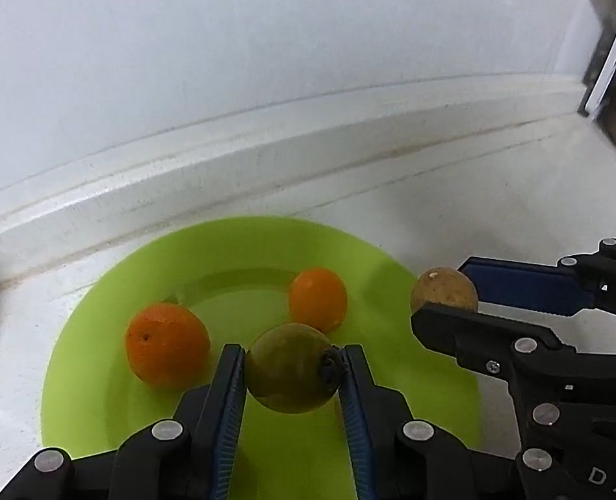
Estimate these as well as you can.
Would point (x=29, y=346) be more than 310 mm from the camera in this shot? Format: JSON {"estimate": false}
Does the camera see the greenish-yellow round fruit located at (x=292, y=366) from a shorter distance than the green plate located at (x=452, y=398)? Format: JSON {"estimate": true}
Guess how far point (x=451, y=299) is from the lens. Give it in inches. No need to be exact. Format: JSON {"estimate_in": 6}
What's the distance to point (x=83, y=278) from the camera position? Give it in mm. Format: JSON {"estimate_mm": 230}
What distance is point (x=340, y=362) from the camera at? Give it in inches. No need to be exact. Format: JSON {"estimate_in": 4}
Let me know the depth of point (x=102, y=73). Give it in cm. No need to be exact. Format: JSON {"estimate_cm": 18}
